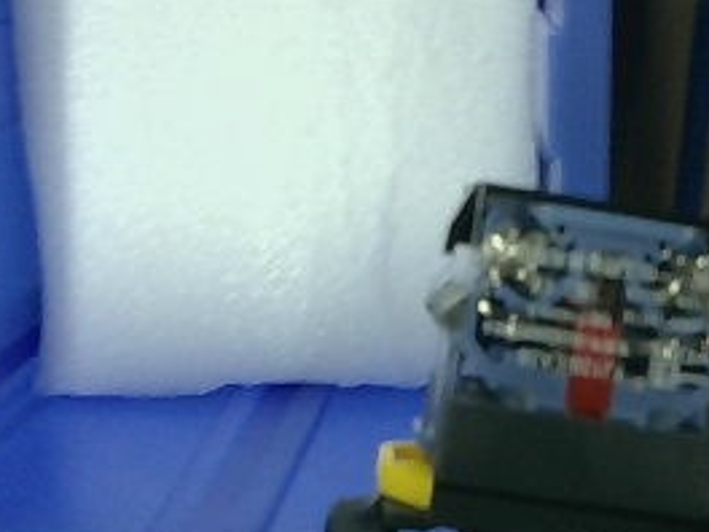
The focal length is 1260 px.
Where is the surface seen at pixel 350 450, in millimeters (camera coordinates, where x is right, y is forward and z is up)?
(-1, 392, -55)

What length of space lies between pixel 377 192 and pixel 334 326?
0.047 meters

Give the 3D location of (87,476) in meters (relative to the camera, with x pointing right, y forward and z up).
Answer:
(-0.078, 0.386, -0.061)

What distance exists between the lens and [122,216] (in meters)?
0.412

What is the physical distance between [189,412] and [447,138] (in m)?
0.125

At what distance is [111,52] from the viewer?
40.0cm

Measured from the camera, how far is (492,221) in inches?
6.50

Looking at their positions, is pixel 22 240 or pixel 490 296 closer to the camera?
pixel 490 296

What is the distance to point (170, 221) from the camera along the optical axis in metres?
0.411

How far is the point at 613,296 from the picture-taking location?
160mm

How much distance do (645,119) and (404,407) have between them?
0.128 m

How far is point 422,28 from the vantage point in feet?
1.261

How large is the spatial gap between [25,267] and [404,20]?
15.6 cm

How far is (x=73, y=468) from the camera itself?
0.390 metres

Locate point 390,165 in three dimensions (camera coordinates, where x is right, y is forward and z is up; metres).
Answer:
(0.011, 0.396, 0.032)

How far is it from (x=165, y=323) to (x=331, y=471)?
0.082m

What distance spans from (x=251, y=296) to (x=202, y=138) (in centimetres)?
5.4

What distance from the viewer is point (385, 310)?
16.13 inches

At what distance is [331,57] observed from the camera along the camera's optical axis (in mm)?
391
